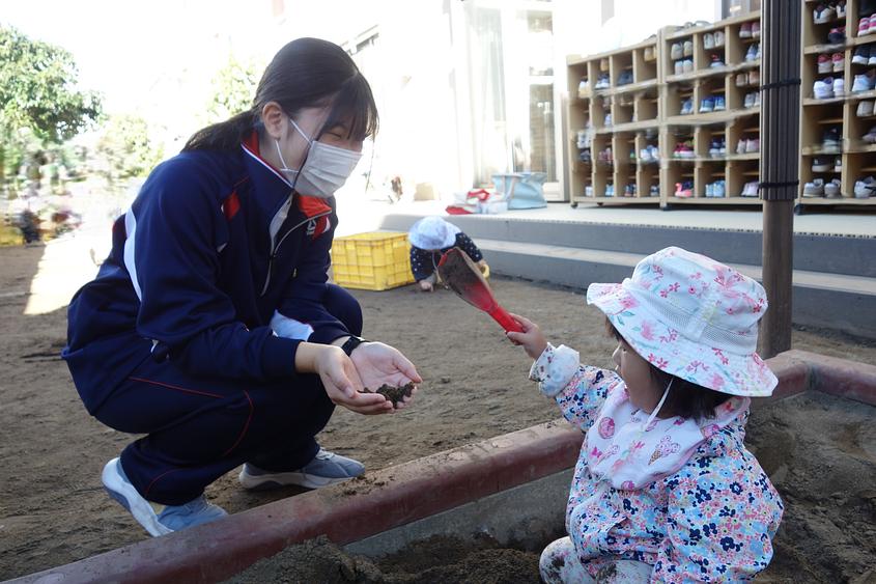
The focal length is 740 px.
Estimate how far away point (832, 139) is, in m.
5.125
